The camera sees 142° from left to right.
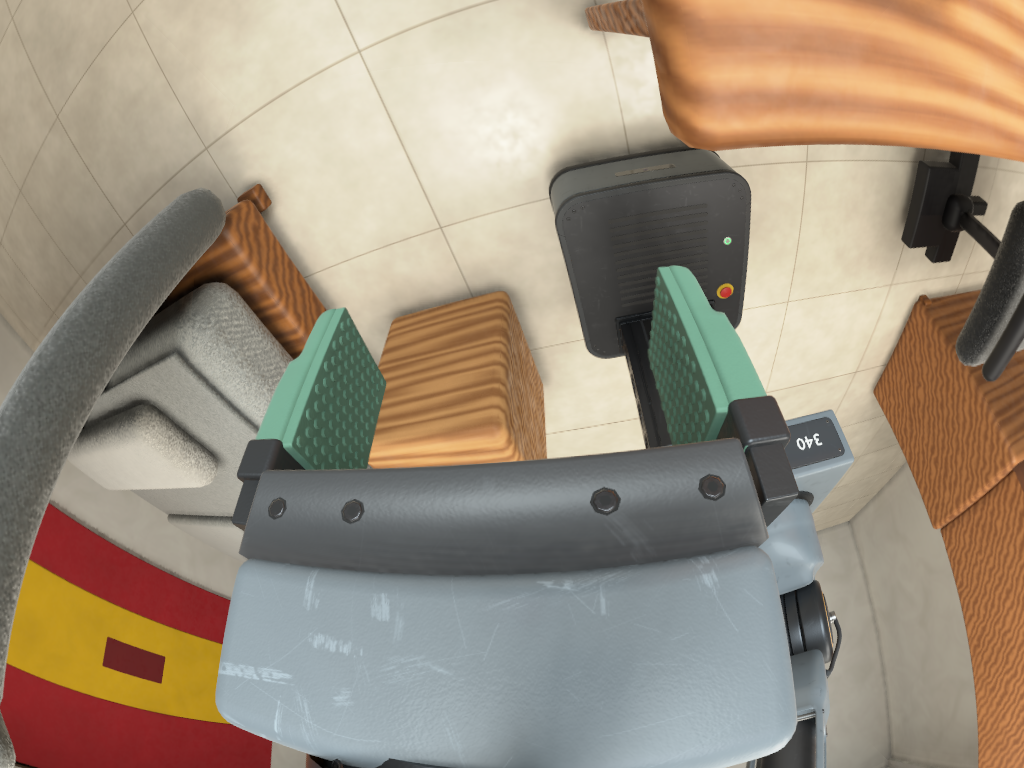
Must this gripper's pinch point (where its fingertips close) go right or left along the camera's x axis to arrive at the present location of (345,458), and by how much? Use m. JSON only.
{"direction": "left", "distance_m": 0.046}

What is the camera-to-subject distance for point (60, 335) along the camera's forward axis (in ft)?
1.251

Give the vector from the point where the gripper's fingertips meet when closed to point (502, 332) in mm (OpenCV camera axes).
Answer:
(-24, -125, 999)

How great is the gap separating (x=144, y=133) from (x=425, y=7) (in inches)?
37.00

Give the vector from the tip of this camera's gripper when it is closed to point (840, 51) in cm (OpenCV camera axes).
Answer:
(23.4, -21.7, 2.3)

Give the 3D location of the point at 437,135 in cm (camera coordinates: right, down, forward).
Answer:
(-18.6, -62.1, 89.1)

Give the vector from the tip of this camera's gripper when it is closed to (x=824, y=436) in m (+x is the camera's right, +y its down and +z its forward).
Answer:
(0.383, 0.081, 0.268)

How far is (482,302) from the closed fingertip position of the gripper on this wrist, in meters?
1.133

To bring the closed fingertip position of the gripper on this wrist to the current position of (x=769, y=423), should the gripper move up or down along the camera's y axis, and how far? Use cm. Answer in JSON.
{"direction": "down", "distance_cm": 2.5}

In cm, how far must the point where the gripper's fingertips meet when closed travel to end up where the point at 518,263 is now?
112.0

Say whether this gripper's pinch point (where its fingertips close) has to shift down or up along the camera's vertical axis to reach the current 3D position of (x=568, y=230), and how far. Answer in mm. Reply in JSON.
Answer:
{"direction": "up", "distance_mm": 314}

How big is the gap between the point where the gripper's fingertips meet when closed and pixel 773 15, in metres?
0.280

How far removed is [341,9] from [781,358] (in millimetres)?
1915

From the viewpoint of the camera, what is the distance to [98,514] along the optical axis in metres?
1.752

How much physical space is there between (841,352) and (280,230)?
7.385ft

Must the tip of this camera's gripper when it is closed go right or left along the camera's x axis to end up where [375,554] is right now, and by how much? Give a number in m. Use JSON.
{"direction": "left", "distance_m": 0.020}

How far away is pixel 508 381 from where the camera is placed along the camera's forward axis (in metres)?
1.038

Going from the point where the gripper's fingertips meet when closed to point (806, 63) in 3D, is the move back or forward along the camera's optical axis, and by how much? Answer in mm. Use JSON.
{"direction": "forward", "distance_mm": 39}

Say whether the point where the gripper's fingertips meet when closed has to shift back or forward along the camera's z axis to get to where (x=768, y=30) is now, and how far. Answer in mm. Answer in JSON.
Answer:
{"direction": "forward", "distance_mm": 29}

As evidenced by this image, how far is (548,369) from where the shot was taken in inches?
61.21
